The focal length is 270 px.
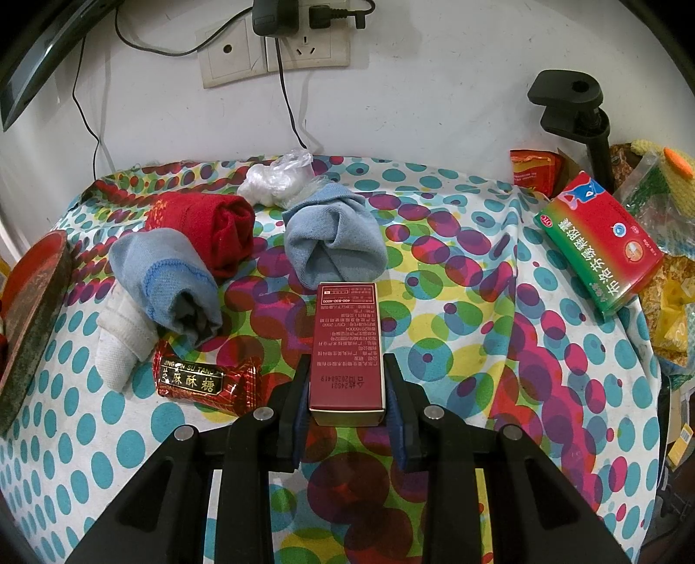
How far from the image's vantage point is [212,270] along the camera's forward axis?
0.507ft

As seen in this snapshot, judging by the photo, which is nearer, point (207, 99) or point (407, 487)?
point (407, 487)

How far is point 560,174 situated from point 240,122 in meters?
0.383

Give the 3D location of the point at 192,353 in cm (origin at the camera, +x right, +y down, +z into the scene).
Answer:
(-9.1, 3.5, 13.6)

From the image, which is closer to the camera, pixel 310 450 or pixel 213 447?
pixel 213 447

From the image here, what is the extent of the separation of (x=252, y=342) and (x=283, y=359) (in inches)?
0.86

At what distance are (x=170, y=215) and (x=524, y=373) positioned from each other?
0.248 m

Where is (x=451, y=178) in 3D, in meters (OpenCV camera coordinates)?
(0.114, -0.126, 0.256)

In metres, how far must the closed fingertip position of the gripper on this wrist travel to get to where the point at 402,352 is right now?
0.029

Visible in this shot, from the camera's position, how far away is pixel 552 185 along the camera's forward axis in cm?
23.2

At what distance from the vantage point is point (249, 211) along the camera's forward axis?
172mm

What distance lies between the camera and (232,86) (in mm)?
212

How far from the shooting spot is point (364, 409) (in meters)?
0.090

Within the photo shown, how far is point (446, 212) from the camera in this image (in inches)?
8.38

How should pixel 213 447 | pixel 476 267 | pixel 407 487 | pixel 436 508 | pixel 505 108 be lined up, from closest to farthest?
pixel 436 508 < pixel 213 447 < pixel 407 487 < pixel 476 267 < pixel 505 108

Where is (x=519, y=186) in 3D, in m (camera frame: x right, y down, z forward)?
(0.211, -0.132, 0.257)

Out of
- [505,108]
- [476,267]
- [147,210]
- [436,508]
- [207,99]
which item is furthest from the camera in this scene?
[147,210]

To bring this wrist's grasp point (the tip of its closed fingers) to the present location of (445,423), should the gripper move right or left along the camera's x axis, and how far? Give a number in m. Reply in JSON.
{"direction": "right", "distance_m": 0.029}

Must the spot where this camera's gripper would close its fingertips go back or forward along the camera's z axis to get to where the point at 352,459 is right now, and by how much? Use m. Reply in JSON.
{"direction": "back", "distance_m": 0.028}

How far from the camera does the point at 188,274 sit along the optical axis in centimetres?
10.5

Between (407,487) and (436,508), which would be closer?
(436,508)

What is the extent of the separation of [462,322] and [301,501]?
0.413ft

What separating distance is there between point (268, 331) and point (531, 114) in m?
0.336

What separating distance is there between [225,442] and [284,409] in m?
0.023

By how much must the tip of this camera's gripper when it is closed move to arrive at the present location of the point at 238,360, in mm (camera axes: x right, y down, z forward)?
(-60, -1, 5)

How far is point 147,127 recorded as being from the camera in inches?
9.51

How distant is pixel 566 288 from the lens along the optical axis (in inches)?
6.22
